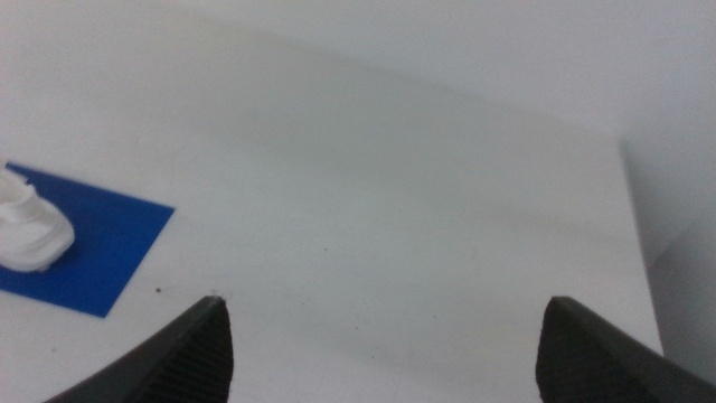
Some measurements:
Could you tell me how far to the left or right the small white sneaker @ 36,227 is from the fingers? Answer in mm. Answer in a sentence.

Laterally, the small white sneaker @ 36,227 lies away from the gripper tips by 212 mm to the left.

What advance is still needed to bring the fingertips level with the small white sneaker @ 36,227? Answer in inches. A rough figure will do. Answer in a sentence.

Moving straight along its axis, the tool tip reaches the level of the small white sneaker @ 36,227 after 8 in.

